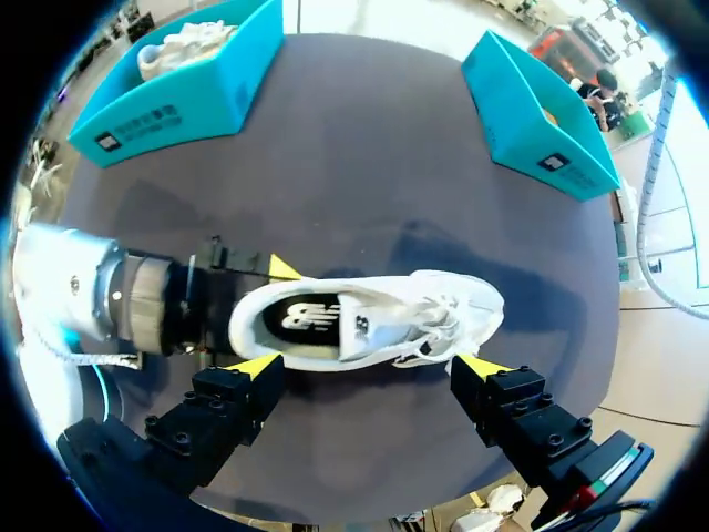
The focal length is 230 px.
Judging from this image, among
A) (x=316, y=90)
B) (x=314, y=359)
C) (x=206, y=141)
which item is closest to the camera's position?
(x=314, y=359)

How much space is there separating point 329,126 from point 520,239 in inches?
13.64

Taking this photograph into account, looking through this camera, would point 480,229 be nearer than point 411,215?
No

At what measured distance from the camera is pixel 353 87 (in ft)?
0.97

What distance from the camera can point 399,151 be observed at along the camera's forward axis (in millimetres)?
297

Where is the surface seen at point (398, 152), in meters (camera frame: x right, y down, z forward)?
(0.040, -0.169, 0.297)

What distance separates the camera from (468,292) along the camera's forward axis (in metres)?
0.23

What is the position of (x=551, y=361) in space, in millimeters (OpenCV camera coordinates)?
(356, 176, 332)

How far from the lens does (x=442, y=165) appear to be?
31.0 centimetres

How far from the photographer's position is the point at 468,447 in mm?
282

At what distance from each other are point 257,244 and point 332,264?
0.09 meters

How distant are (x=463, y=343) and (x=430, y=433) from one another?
0.17 meters

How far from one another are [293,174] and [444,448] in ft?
1.48

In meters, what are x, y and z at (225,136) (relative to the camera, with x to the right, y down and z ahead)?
(-0.209, -0.196, 0.247)

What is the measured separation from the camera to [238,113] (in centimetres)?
22.8

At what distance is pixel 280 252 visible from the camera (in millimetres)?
254

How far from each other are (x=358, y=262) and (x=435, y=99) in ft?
1.10

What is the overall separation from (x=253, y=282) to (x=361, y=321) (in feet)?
0.50

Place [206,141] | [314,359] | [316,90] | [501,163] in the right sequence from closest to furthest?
[314,359] < [206,141] < [316,90] < [501,163]

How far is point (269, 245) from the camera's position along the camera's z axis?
25.2 centimetres

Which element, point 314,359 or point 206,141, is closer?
point 314,359

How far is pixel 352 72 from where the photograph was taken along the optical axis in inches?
11.72

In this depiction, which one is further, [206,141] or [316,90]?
[316,90]
